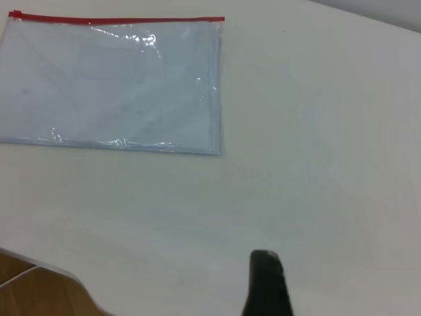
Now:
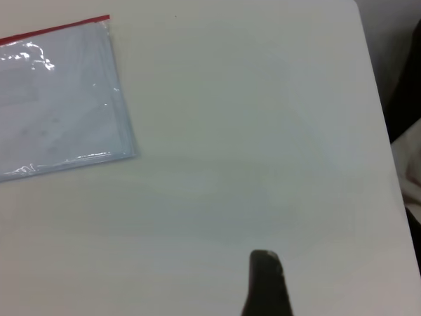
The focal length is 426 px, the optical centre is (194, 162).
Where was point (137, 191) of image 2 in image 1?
[215, 188]
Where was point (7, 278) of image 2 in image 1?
[81, 237]
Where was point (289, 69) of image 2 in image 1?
[390, 107]
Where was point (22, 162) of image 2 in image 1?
[117, 135]
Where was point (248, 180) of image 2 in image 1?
[325, 205]
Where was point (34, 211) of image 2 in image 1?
[117, 182]
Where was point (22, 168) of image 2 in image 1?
[116, 141]
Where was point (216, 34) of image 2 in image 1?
[323, 57]
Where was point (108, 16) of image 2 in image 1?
[223, 18]
